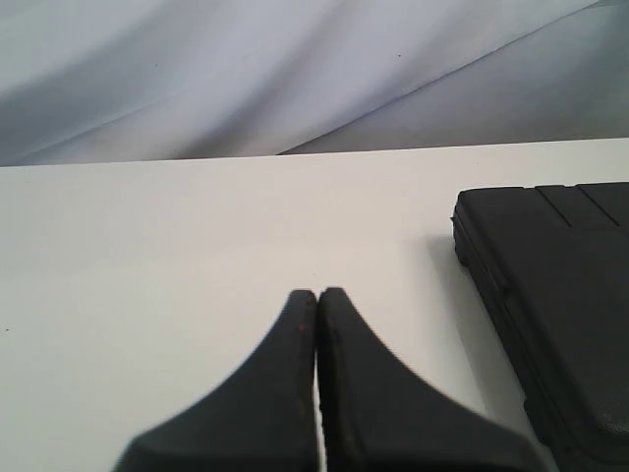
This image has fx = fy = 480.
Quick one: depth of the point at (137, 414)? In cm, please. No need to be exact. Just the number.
33
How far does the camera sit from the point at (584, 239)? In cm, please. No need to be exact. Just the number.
38
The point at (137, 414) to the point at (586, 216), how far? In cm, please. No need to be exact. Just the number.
38
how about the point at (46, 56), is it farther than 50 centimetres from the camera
yep
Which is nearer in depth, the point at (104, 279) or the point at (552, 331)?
point at (552, 331)
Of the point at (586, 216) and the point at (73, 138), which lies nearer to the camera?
point at (586, 216)
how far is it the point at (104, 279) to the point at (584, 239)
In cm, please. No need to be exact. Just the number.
42
